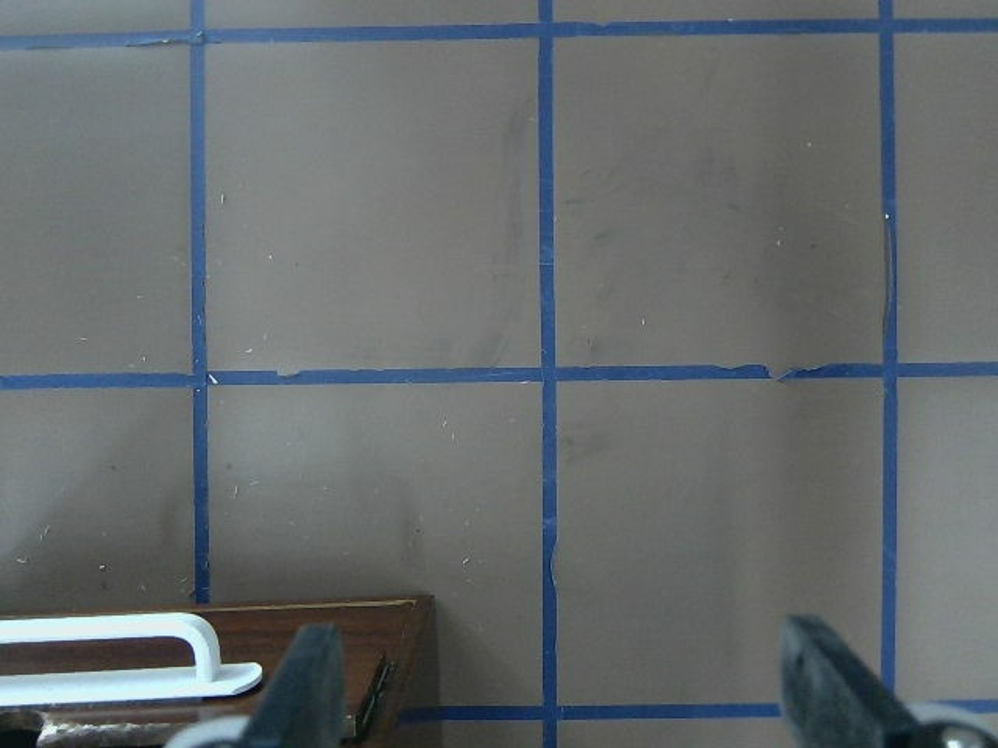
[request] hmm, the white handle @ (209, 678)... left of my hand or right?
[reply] left
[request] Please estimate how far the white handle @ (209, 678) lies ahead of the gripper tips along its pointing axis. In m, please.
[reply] 0.207 metres
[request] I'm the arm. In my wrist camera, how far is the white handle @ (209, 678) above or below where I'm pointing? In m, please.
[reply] down 0.124 metres
